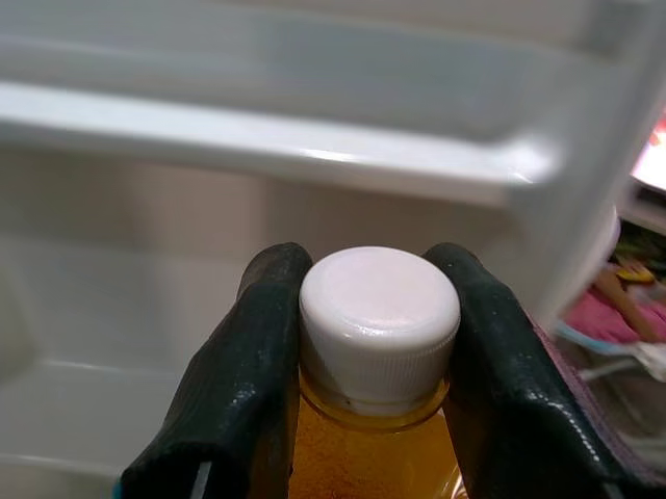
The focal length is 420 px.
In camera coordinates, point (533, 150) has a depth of 14 cm.
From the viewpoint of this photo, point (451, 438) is 7 cm away.
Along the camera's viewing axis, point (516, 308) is 7 cm out.
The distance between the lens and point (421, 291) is 7 cm.
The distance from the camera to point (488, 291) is 7 cm.
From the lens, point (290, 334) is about 6 cm away.
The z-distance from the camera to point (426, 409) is 7 cm.
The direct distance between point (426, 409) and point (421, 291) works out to 2 cm.
